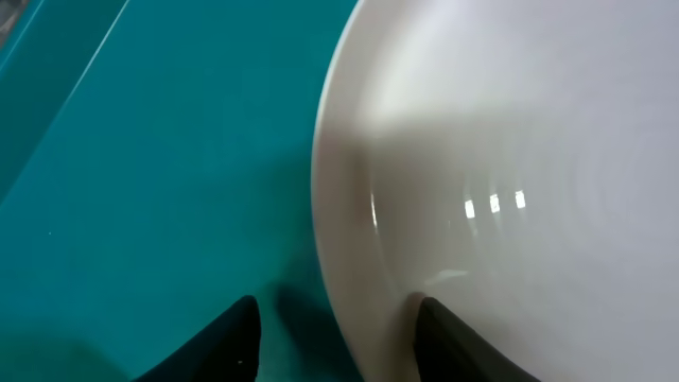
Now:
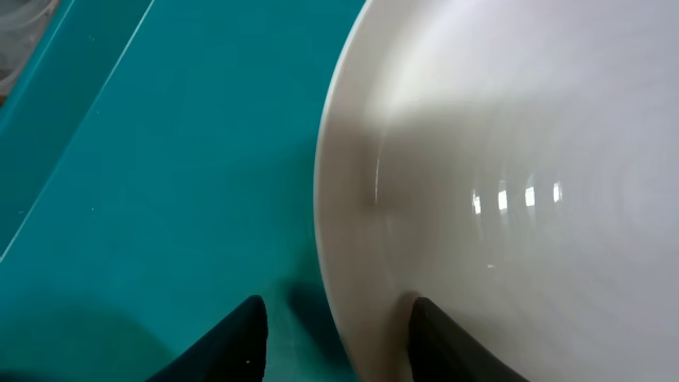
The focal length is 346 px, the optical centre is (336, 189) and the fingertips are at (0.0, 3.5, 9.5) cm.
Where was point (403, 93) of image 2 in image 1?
[389, 105]
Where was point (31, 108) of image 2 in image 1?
out of view
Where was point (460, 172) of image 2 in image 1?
[448, 180]
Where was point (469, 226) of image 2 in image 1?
[462, 229]
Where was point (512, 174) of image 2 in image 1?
[500, 179]
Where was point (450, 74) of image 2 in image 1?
[430, 90]
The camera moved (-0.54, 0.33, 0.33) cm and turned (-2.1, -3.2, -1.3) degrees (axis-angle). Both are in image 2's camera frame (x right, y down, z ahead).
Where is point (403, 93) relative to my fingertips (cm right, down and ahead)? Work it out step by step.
Same point in image 1: (389, 105)
Lens distortion: small
Without the rotation = (389, 105) rotated by (2.1, 3.2, 1.3) degrees = (412, 92)
Shift in x = 412 - 403 = 9 px, too small to triangulate
Estimated depth ≈ 9.9 cm
Right of the camera = (x - centre x) · depth / focal length = (403 - 336) · 9.9 / 346 = 1.9 cm
Down from the camera = (y - centre y) · depth / focal length = (93 - 189) · 9.9 / 346 = -2.7 cm
Offset = (right, down, depth) - fingertips = (1.9, -2.7, 9.9) - (0.0, 3.5, 9.5) = (1.9, -6.2, 0.4) cm
Between the fingers? no
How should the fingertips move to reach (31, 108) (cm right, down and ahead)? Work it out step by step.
Same point in image 1: out of view, so can't triangulate
Estimated depth ≈ 11.7 cm
Right of the camera ≈ -10.5 cm
Down from the camera ≈ -2.8 cm
Offset = (right, down, depth) - fingertips = (-10.5, -2.8, 11.7) - (0.0, 3.5, 9.5) = (-10.5, -6.3, 2.2) cm
Between the fingers? no
